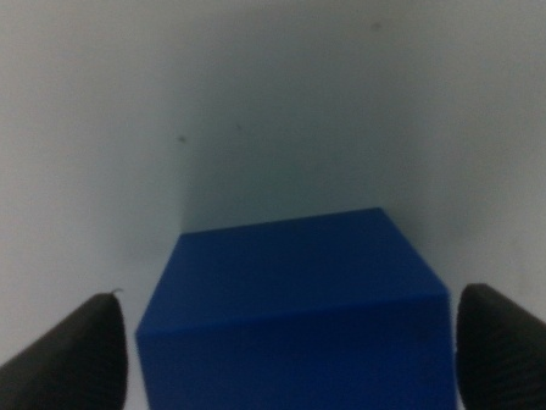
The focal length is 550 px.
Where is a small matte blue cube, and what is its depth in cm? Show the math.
Pixel: (297, 317)
Endpoints: (148, 309), (447, 309)
Span in the image = 447 − 148 = 299 px
Physical span ≈ 5.8 cm
Depth = focal length × physical span ÷ span in the image = 550 × 5.8 ÷ 299 = 10.7 cm
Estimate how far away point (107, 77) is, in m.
0.142
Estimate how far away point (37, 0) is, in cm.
13.8
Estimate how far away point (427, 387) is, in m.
0.105
